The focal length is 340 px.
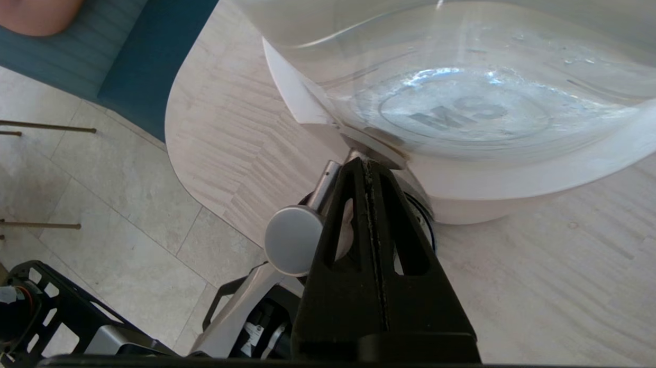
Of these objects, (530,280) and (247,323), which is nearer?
(530,280)

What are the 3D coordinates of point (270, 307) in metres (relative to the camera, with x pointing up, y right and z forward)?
(-0.355, -0.166, 0.975)

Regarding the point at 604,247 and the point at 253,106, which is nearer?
the point at 604,247

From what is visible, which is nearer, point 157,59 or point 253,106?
point 253,106

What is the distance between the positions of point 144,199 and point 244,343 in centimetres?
82.9

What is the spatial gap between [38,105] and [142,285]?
1.196 meters

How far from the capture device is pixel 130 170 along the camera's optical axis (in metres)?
1.519

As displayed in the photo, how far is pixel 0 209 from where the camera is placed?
177.6cm

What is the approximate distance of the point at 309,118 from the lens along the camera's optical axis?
151mm

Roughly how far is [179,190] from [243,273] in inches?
18.00

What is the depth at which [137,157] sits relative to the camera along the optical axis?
4.977 ft

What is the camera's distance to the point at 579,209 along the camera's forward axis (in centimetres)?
32.0

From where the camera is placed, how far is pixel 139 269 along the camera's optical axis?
4.668 ft

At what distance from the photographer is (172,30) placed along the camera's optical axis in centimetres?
92.5

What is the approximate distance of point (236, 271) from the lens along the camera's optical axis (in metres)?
1.270

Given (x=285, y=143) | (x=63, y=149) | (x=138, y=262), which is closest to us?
(x=285, y=143)

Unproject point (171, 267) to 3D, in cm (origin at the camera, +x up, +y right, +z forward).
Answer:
(-33.8, -63.1, 137.0)

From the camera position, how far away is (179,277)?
1.351m

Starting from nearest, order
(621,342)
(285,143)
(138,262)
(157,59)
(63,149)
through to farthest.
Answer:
(621,342), (285,143), (157,59), (138,262), (63,149)

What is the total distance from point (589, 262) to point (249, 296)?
0.856 metres

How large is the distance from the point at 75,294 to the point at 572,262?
0.701 meters

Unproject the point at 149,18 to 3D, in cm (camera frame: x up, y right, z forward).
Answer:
(47.0, -50.7, 96.4)

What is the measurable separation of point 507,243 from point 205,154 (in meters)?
0.382
